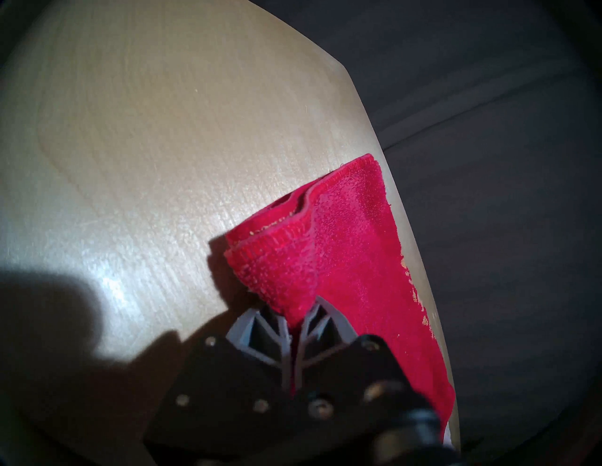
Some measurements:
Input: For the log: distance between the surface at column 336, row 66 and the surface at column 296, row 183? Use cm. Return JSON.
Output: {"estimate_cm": 29.2}
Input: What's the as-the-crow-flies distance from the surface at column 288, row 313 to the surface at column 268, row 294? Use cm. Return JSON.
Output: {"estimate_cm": 1.2}
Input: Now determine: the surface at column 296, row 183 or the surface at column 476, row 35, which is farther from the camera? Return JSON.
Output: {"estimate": "surface at column 476, row 35"}
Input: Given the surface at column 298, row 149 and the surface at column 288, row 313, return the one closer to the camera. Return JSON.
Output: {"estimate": "surface at column 288, row 313"}
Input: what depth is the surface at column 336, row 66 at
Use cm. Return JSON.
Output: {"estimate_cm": 33.6}
